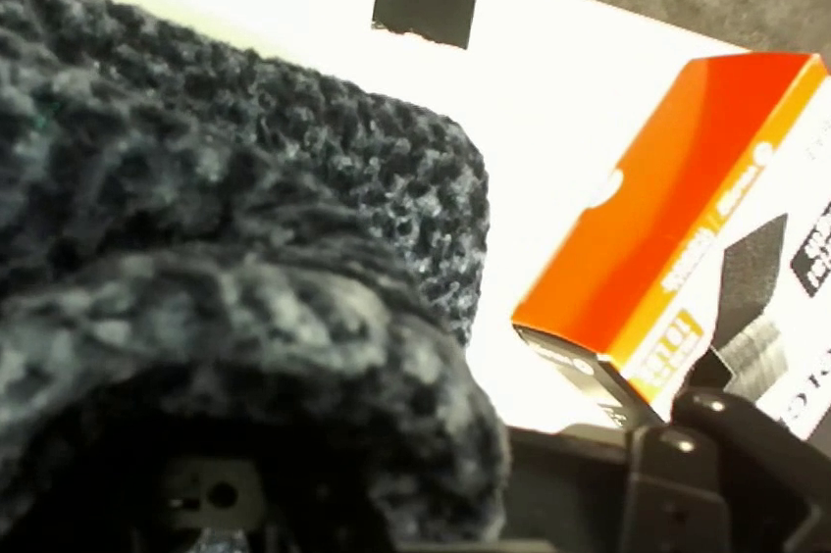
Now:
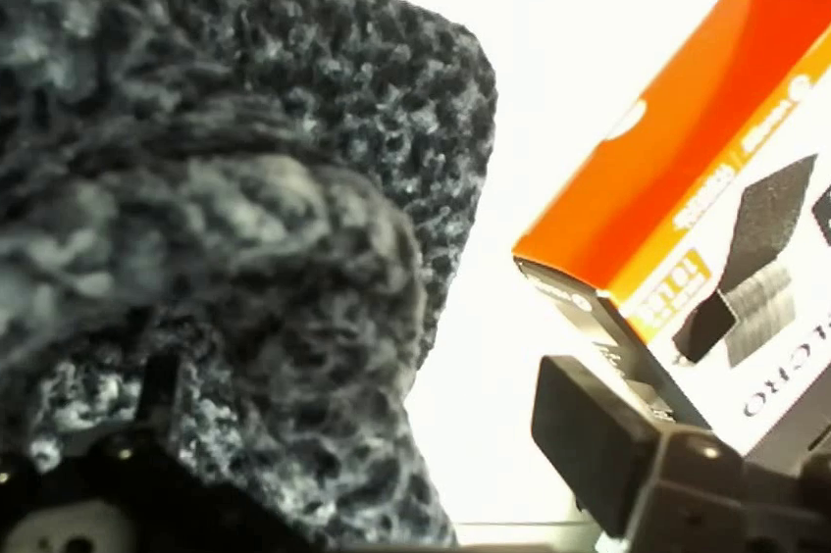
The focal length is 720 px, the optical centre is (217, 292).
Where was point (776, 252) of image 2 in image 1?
[761, 307]
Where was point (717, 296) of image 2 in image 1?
[712, 353]
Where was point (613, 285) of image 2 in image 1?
[612, 349]
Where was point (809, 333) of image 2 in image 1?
[803, 383]
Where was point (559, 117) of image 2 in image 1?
[542, 190]
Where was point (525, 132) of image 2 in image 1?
[512, 206]
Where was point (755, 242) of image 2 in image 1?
[741, 299]
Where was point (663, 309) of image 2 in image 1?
[662, 368]
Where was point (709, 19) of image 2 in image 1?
[672, 92]
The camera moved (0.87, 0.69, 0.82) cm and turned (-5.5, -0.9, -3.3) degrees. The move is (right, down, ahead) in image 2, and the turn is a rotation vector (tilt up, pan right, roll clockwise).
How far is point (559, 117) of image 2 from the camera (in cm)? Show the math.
Same point in image 1: (542, 190)
Lens distortion: small
With the camera's turn undone = (542, 190) rotated by (5.5, 0.9, 3.3) degrees = (569, 137)
Disparity in y = 137 - 117 = 20 px
Pixels from centre = 137 - 292 = -155 px
Depth = (focal length * move down - pixels from centre * move ahead) / disparity = (720 * 0.69 - (-155) * 0.82) / 20 = (496.8 - (-127.1)) / 20 = 623.9 / 20 = 31.2 cm
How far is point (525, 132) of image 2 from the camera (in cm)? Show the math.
Same point in image 1: (512, 206)
Lens distortion: small
With the camera's turn undone = (512, 206) rotated by (5.5, 0.9, 3.3) degrees = (536, 152)
Disparity in y = 152 - 132 = 20 px
Pixels from centre = 152 - 292 = -140 px
Depth = (focal length * move down - pixels from centre * move ahead) / disparity = (720 * 0.69 - (-140) * 0.82) / 20 = (496.8 - (-114.8)) / 20 = 611.6 / 20 = 30.6 cm
